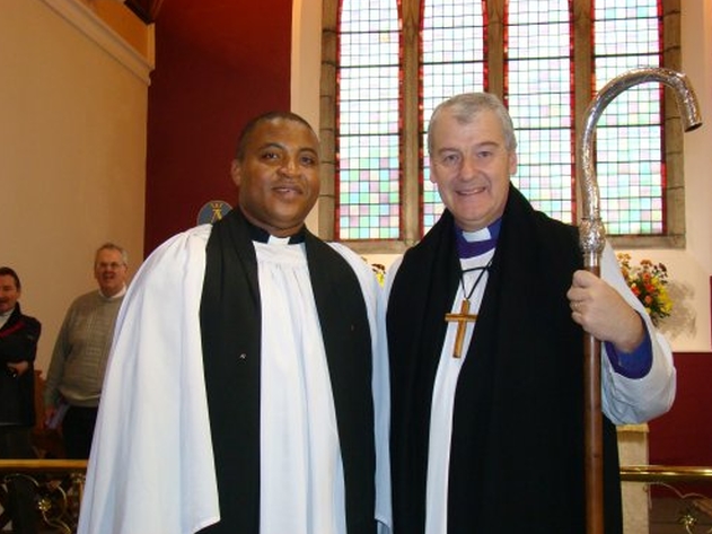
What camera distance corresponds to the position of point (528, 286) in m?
2.44

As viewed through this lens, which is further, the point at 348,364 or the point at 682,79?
the point at 348,364

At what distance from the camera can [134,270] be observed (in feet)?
31.8

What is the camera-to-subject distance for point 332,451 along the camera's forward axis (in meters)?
2.44

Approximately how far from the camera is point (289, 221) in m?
2.62

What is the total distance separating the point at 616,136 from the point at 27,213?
6.27m

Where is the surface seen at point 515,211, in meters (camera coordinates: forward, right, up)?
(2.56, 0.47, 0.17)

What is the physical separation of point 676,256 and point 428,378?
7.44 meters

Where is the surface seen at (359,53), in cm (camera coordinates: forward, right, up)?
(1024, 4, 255)

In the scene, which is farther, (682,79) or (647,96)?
(647,96)

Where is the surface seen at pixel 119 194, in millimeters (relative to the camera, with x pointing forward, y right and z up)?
(9369, -2594, 790)

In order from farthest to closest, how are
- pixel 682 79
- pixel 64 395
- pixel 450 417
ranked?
pixel 64 395 → pixel 450 417 → pixel 682 79

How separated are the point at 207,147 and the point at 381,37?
2462 mm

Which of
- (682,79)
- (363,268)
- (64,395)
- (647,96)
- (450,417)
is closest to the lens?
(682,79)

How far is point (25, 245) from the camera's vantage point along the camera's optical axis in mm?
7436

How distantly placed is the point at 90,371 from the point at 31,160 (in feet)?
9.03

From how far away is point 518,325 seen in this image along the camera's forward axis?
7.84ft

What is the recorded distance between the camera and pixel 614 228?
9458mm

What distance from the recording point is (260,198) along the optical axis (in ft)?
8.46

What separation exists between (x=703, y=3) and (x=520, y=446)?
838 cm

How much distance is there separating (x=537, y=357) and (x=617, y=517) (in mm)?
486

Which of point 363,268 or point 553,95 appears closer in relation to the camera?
point 363,268

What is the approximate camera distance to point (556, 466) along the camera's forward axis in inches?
92.3
